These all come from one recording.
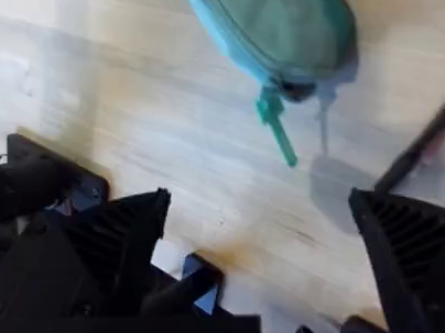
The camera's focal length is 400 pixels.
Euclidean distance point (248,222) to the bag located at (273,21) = 18.9cm.
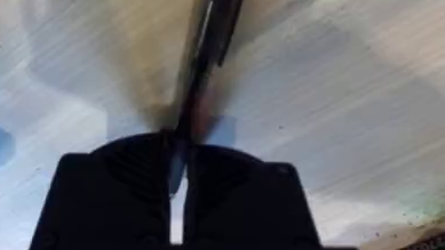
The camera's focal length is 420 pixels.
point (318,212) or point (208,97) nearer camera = Point (208,97).
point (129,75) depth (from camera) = 19.1cm.
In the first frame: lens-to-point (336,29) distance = 26.0cm.
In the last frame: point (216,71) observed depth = 19.1cm.
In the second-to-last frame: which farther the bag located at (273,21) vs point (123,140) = Point (123,140).
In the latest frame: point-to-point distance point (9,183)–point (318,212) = 17.5cm.
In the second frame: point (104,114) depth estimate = 20.3cm.
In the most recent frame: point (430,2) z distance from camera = 17.8cm.
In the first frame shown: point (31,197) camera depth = 48.6cm.
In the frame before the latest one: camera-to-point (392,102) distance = 27.2cm.
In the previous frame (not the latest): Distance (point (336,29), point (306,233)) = 16.5cm.
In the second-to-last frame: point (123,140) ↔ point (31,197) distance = 13.3cm.
